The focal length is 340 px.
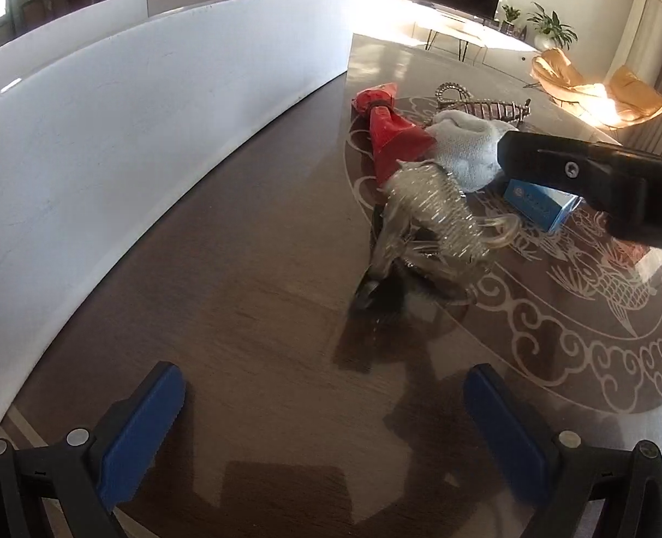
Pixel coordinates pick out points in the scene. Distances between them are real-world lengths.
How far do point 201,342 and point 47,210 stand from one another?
0.08 meters

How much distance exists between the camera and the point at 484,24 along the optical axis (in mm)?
1963

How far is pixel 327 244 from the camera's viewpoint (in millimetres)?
163

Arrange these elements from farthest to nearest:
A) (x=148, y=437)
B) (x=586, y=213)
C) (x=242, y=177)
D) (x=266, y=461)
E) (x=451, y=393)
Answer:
(x=586, y=213)
(x=242, y=177)
(x=451, y=393)
(x=266, y=461)
(x=148, y=437)

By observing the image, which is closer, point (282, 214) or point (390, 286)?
point (390, 286)

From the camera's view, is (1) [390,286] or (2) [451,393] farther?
(1) [390,286]

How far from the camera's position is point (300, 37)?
0.20 meters

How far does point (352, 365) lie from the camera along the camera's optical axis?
0.413 feet

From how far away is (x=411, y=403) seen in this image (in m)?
0.12

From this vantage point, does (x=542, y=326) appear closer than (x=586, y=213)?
Yes

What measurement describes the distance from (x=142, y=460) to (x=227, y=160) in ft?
0.58

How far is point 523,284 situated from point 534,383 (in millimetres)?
58

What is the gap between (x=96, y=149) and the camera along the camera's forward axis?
3.96 inches

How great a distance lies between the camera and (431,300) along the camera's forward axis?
0.15 metres

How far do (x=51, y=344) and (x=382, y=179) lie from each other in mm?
198

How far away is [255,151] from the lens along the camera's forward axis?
0.674ft

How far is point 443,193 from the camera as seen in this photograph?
0.11 meters

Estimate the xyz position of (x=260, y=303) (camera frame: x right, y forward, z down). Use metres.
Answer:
(-0.029, 0.138, 0.015)

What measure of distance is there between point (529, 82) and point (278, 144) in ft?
9.21

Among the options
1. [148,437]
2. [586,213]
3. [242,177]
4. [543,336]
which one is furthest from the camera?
[586,213]

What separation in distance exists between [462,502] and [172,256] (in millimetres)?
163

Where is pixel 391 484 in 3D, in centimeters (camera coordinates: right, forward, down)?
(2.2, 9.9, 7.5)

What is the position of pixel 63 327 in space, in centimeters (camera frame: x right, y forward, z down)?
(-12.0, 11.5, 2.7)
